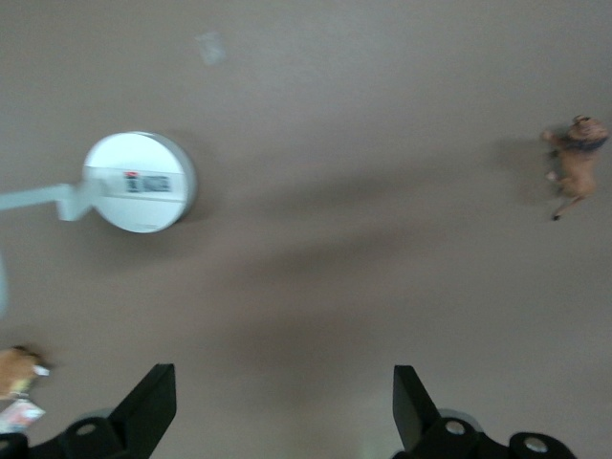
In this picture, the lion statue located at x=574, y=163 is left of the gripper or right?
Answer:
Right.
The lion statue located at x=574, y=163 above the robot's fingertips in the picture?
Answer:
Yes.
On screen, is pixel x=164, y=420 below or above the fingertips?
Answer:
Below.
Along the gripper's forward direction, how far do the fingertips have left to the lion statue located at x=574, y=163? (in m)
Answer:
0.277m.
